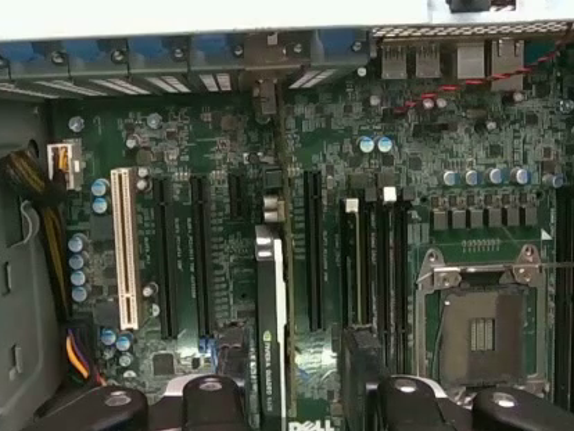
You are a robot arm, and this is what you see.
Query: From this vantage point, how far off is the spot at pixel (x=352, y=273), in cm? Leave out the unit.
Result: 30.5
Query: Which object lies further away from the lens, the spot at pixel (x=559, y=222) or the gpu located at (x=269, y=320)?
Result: spot at pixel (x=559, y=222)
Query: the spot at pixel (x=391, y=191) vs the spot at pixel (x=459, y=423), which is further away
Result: spot at pixel (x=391, y=191)
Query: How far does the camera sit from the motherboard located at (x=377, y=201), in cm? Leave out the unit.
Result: 29.7
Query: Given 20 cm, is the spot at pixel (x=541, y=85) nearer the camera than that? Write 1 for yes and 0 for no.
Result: 0
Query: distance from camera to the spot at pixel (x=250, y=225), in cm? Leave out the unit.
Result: 30.1
